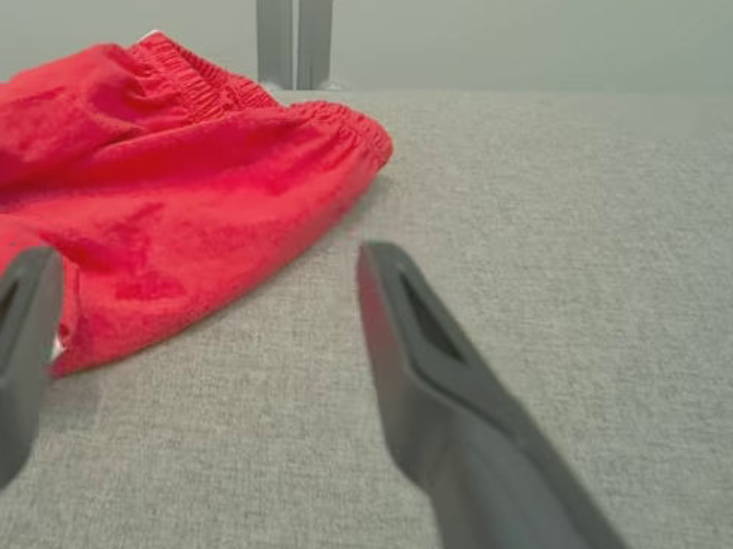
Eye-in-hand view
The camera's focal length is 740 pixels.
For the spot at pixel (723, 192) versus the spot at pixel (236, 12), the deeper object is the spot at pixel (236, 12).
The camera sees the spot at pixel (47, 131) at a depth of 28.2 cm.
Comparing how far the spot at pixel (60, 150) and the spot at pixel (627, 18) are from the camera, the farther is the spot at pixel (627, 18).
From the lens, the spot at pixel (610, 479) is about 24.1 cm away.
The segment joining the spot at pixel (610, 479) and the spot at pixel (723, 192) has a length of 18.6 cm.
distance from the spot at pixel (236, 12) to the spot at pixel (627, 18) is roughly 36.3 cm
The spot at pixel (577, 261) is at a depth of 31.9 cm.
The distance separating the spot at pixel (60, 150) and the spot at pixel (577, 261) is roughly 21.2 cm.
